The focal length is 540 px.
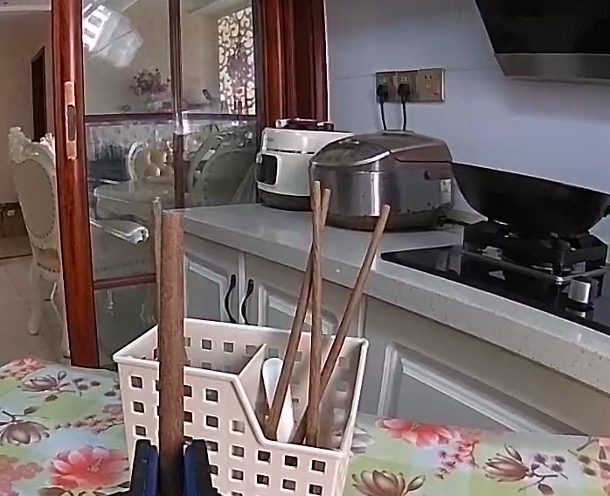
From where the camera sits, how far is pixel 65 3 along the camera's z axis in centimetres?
129.3

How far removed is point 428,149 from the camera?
1.194 metres

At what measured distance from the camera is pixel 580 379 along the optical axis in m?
0.539

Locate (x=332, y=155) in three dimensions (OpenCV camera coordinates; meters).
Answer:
(0.066, -0.206, 1.198)

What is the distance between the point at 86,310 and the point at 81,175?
39.7 cm

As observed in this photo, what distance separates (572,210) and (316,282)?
613 millimetres

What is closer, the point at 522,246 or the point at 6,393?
the point at 6,393

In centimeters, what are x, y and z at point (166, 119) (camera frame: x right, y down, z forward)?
(-41.0, -40.4, 160.0)

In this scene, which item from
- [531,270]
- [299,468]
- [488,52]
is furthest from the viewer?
[488,52]

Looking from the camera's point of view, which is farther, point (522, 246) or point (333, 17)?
point (333, 17)

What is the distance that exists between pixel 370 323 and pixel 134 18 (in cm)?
119.2

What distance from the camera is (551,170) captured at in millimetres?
1153

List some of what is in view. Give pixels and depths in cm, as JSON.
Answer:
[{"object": "white spoon", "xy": [270, 387], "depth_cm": 35.7}, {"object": "white perforated utensil basket", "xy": [254, 449], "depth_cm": 30.6}]

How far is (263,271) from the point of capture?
3.646 feet

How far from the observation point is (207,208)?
4.967ft

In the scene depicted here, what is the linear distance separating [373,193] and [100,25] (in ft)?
3.078

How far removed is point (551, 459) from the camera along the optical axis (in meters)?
0.480

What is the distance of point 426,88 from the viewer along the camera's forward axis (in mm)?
1426
